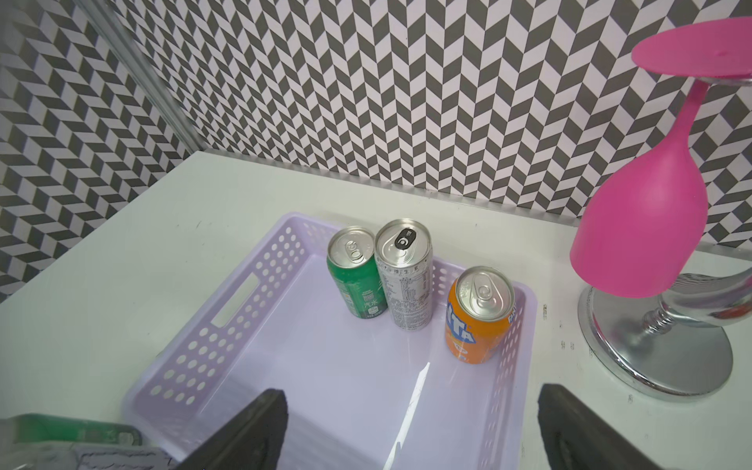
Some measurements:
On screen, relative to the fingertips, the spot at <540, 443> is lower.
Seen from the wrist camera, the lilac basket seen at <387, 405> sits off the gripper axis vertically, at 19.6 cm down.
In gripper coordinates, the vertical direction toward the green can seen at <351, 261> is down.
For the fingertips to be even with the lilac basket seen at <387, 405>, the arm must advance 12.9 cm.
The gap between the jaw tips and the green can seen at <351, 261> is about 19.1 cm.
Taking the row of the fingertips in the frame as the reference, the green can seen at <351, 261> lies above it.
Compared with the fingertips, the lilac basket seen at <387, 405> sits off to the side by 1.3 cm to the left.
